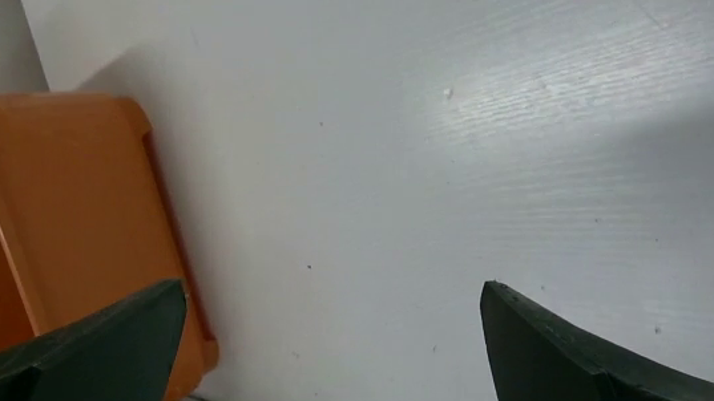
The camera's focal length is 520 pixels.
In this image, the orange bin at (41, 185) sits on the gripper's left.
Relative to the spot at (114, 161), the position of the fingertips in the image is lower.
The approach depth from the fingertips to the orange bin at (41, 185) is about 9.0 in.
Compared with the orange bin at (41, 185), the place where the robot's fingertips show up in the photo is lower.
